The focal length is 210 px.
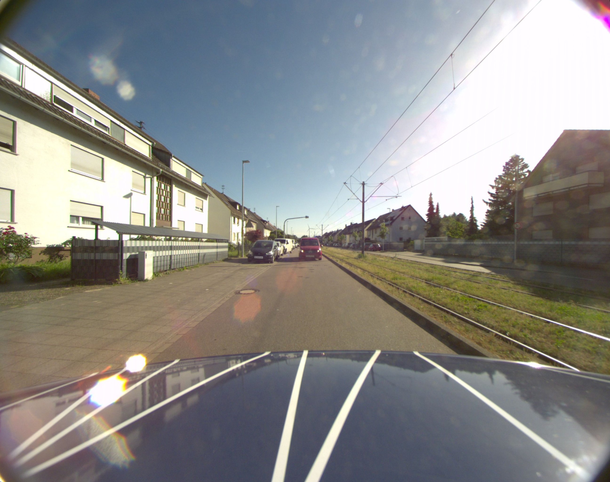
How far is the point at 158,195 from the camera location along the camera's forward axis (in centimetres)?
1692

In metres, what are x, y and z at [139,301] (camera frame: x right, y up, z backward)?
(-4.35, -1.51, -5.59)

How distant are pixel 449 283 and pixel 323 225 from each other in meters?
57.7

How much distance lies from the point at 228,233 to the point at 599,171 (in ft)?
131

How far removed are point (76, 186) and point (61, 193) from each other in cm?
82

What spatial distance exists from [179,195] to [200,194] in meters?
4.43

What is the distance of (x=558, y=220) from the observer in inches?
793

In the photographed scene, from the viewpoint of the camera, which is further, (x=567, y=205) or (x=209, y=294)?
(x=567, y=205)

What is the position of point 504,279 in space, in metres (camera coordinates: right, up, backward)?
(9.75, -1.74, -10.53)

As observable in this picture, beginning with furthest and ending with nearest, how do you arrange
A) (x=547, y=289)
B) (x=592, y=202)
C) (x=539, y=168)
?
(x=539, y=168) > (x=592, y=202) > (x=547, y=289)

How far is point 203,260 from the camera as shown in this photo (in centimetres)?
1232

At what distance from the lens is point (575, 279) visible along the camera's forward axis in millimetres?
11025

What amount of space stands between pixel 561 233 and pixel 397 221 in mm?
37177

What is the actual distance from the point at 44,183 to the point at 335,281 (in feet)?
44.5

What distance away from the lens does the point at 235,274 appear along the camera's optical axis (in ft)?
34.2

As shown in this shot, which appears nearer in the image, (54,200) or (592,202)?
(54,200)

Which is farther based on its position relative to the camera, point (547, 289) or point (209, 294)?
point (547, 289)

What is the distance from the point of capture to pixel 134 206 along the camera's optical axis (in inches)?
573

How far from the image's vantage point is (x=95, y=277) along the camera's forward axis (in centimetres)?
645

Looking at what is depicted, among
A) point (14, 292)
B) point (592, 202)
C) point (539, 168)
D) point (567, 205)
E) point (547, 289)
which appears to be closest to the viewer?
point (14, 292)

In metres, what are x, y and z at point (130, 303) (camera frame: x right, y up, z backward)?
(-4.40, -1.50, -5.35)

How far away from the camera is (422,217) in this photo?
2234 inches

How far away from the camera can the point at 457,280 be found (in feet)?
31.2
